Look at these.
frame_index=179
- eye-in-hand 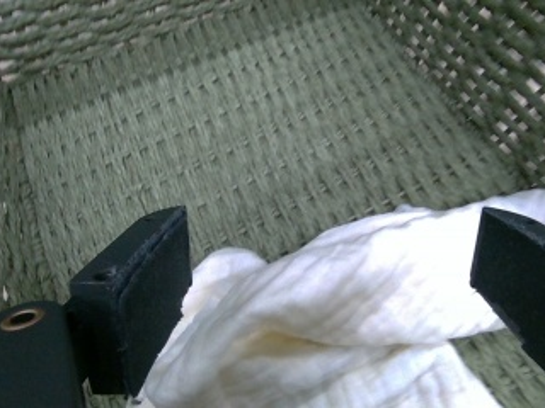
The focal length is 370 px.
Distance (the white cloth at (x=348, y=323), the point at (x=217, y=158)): 126 mm
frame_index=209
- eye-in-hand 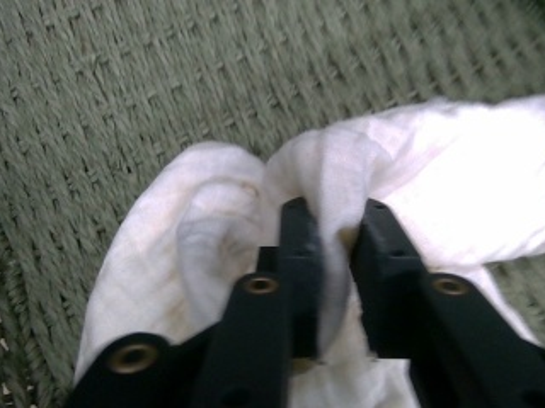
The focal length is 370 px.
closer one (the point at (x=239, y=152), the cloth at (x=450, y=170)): The cloth at (x=450, y=170)
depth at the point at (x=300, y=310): 77 mm
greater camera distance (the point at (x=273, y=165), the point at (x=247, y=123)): The point at (x=247, y=123)
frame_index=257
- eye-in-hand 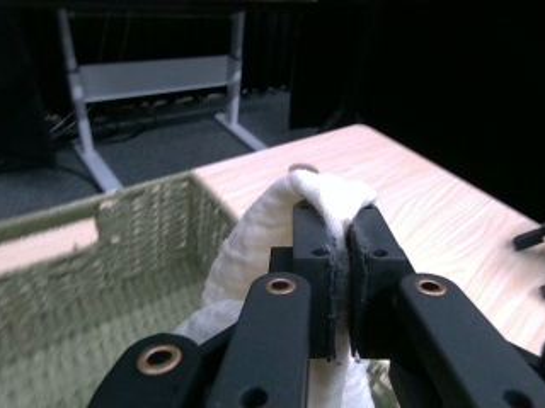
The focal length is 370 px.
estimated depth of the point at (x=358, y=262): 82 mm
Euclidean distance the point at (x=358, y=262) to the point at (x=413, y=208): 521 mm
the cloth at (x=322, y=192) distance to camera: 106 mm
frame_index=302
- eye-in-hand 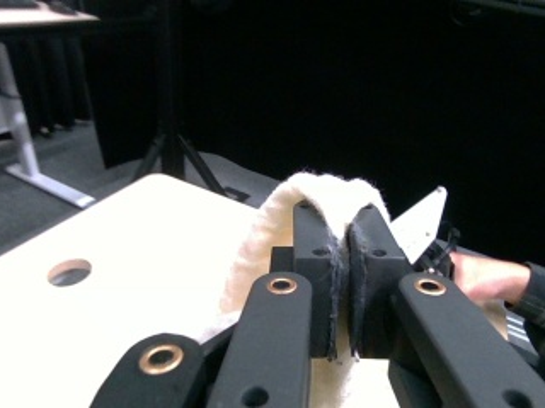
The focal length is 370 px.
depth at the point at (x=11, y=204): 1620 mm
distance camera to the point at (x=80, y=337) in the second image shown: 149 mm
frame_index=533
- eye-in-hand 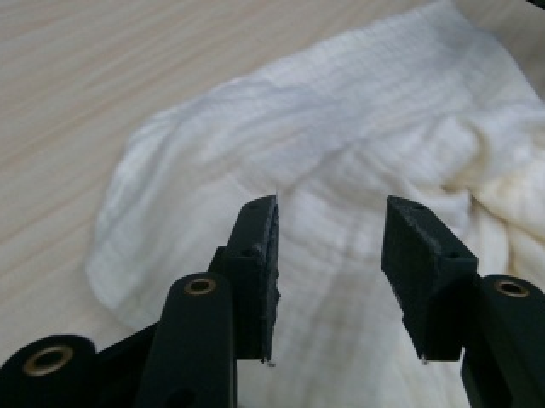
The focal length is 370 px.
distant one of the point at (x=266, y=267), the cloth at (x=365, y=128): The cloth at (x=365, y=128)
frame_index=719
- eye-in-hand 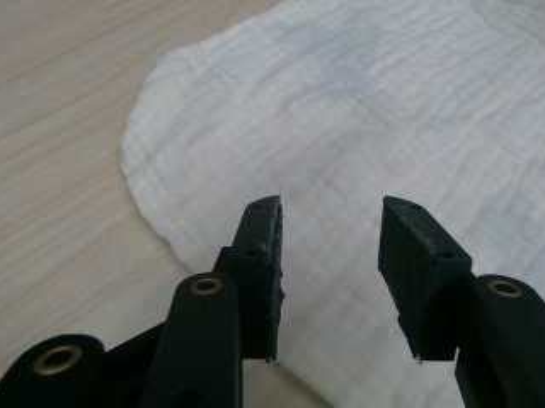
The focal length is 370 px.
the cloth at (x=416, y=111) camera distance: 193 mm
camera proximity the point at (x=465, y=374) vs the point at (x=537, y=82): The point at (x=465, y=374)
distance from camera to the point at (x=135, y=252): 160 mm
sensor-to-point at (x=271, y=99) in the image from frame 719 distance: 200 mm
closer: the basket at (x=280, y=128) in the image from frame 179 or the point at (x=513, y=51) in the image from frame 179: The point at (x=513, y=51) in the image from frame 179
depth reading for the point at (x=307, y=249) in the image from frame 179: 173 mm
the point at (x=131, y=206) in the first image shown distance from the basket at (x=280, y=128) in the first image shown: 100 mm
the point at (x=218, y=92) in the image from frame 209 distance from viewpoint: 167 mm
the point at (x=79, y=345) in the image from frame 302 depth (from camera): 383 mm
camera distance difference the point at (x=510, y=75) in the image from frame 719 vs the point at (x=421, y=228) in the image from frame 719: 123 mm
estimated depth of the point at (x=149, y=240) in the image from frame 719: 162 mm
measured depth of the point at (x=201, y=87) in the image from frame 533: 218 mm
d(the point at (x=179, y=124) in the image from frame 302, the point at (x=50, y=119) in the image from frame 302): 1131 mm
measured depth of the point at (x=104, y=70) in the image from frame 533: 220 mm
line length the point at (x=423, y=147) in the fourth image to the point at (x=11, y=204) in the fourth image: 1646 mm
